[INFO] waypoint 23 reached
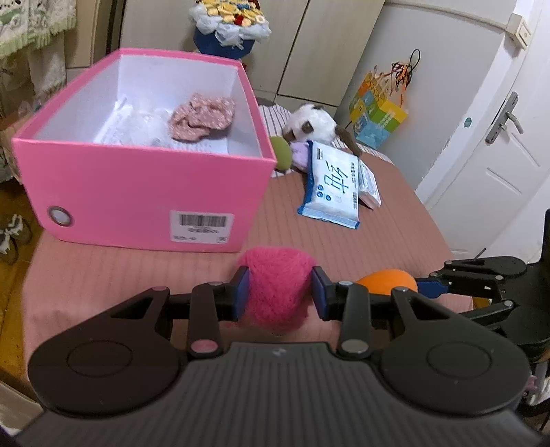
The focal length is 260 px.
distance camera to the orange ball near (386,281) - 18 cm
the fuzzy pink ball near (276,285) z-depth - 14 cm
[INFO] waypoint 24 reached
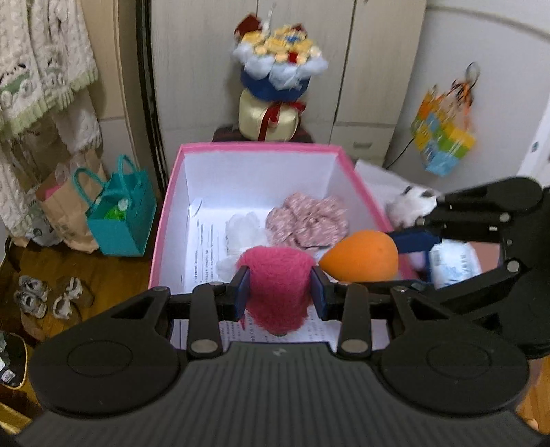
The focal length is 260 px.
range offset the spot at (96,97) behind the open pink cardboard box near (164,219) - 57 cm
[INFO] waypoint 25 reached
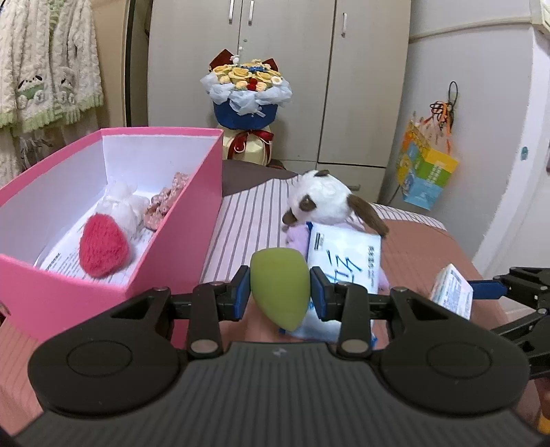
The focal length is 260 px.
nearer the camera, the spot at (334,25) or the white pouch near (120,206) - the white pouch near (120,206)
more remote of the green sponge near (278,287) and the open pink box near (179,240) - the open pink box
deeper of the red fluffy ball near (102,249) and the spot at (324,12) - the spot at (324,12)
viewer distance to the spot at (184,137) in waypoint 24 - 90 cm
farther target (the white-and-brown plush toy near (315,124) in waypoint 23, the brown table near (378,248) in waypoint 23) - the white-and-brown plush toy
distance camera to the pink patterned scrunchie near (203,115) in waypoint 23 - 32 cm
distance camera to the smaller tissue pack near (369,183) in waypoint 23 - 36 cm
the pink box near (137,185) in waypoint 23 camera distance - 15 cm
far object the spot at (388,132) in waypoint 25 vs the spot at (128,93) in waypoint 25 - the spot at (388,132) in waypoint 25
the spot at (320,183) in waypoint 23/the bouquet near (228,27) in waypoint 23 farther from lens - the bouquet near (228,27) in waypoint 23
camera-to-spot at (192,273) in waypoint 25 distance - 20 cm
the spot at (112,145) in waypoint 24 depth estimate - 94 cm
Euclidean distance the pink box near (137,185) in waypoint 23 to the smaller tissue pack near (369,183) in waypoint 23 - 31 cm
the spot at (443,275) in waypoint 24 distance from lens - 27 cm
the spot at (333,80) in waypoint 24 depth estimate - 88 cm
